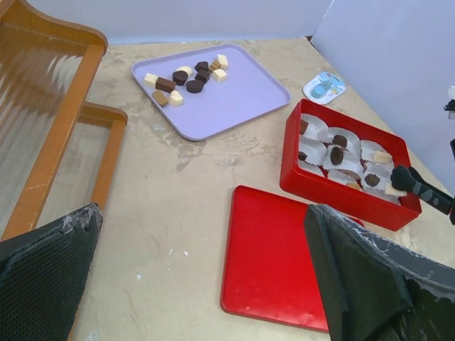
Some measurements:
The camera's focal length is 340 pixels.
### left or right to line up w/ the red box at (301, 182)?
right

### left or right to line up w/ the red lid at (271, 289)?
right

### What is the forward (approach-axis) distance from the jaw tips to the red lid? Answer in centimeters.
approx. 10.1 centimetres

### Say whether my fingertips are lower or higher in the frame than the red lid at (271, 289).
higher

